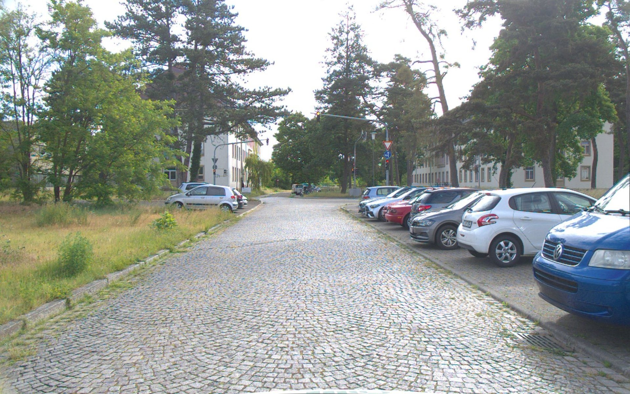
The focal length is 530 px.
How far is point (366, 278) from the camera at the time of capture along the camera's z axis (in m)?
8.67

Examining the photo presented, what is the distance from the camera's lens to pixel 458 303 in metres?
7.06

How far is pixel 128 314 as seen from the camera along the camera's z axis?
645 cm

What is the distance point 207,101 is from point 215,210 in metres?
26.7

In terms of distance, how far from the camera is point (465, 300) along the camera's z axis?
7314 millimetres

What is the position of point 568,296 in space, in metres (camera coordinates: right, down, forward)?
(2.63, 1.04, 5.61)

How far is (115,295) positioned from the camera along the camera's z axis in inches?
313

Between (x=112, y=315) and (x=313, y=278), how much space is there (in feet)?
10.7

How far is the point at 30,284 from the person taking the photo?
23.7ft

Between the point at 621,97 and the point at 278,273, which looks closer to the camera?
the point at 278,273

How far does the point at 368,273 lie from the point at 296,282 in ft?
5.30

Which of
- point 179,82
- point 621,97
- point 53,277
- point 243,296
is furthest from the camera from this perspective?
point 621,97

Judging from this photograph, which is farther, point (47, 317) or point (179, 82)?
point (179, 82)

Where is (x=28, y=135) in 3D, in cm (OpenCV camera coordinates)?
(-1288, -244, 2339)

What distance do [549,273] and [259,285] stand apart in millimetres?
4179

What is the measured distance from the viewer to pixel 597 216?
602 centimetres

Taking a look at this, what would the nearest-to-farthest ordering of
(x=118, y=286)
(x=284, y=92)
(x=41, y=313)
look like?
(x=41, y=313), (x=118, y=286), (x=284, y=92)

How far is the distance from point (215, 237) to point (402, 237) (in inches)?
225

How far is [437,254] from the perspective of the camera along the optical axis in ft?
40.4

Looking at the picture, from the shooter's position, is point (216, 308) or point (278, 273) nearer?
point (216, 308)

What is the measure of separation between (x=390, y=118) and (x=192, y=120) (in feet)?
88.1

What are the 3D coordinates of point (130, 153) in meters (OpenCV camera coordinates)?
(-9.01, -1.83, 25.15)

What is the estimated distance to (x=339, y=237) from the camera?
629 inches
